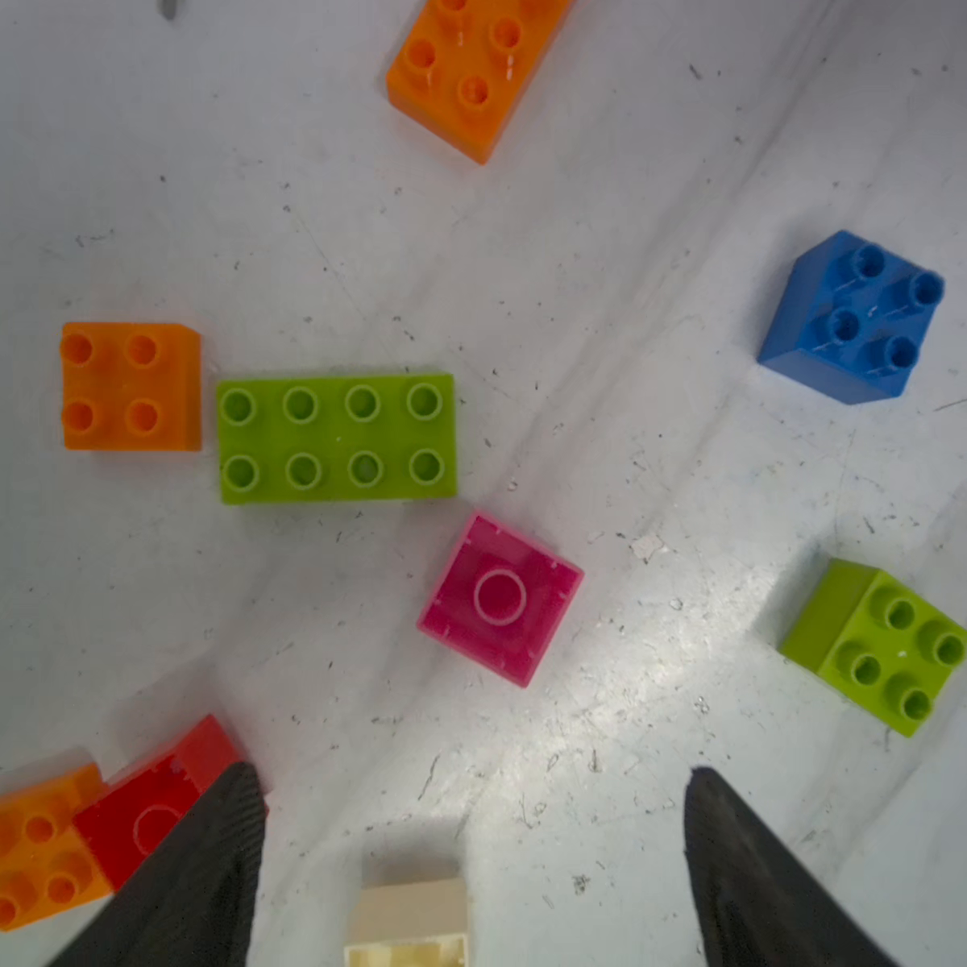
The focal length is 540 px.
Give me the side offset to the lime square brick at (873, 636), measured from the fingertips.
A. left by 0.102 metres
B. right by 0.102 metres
B.
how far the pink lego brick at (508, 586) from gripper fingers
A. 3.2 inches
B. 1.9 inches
B.
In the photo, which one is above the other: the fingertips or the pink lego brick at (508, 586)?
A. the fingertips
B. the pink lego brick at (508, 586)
B.
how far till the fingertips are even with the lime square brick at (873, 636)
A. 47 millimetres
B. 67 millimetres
A.
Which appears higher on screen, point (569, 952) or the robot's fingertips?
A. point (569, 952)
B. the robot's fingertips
B.
